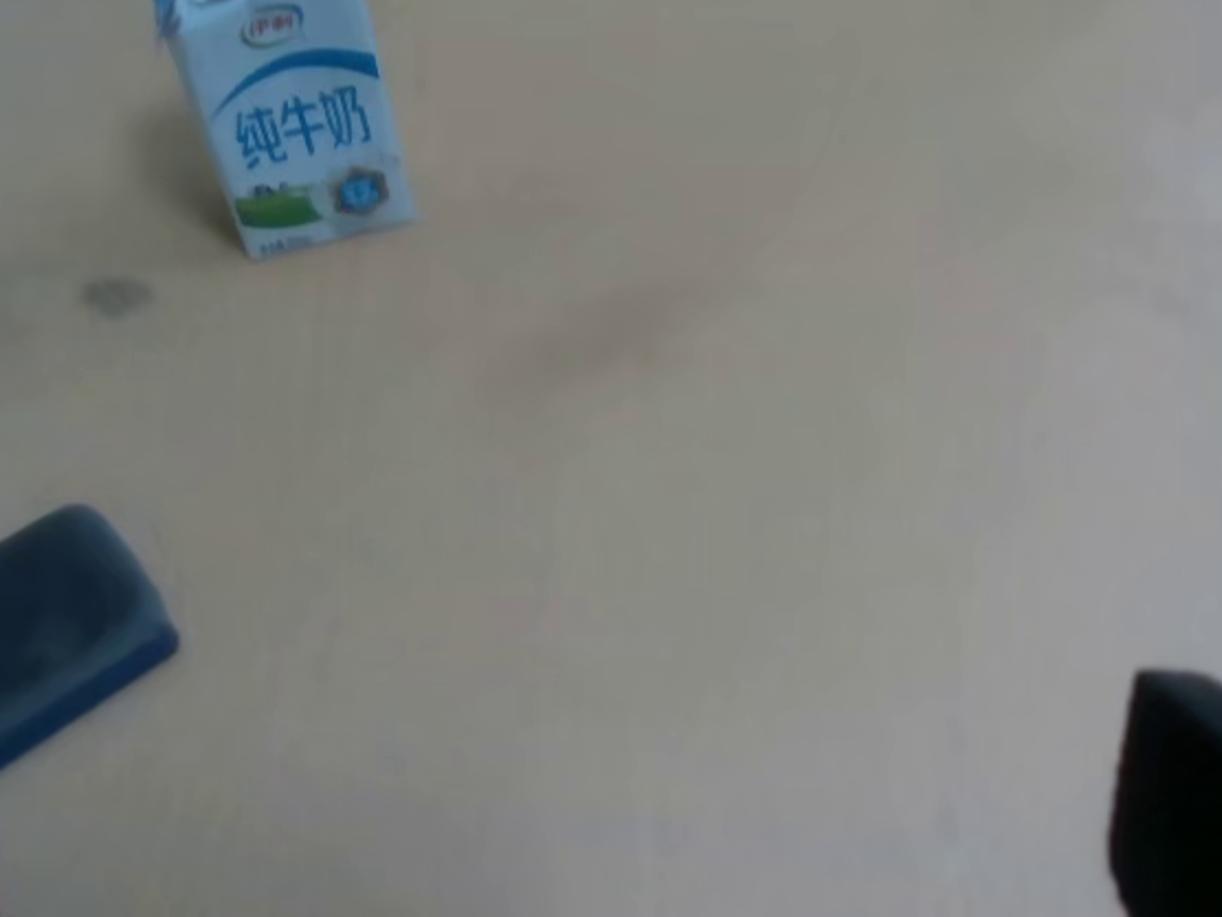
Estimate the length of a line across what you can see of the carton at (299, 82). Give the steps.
True span: about 6.3 cm
Edge pixels: (197, 108), (378, 63)
Span in pixels = sqrt((378 - 197)^2 + (108 - 63)^2) = 187 px
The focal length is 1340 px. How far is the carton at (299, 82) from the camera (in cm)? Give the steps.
Depth = focal length * true span / span in pixels = 1340 * 6.3 / 187 = 45.1 cm
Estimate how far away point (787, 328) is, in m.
0.494
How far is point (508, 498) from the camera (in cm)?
45.0
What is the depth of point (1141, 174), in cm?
54.2
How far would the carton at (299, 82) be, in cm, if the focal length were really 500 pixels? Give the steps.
Depth = focal length * true span / span in pixels = 500 * 6.3 / 187 = 16.8 cm
